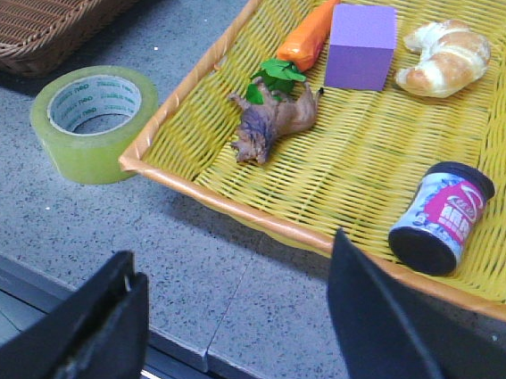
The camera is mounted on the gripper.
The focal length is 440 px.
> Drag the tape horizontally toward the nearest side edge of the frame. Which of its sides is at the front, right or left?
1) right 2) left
2)
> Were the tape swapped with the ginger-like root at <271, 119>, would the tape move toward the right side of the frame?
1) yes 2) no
1)
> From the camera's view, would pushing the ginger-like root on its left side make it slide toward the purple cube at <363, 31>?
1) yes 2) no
1)
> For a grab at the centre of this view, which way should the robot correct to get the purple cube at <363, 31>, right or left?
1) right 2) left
1)
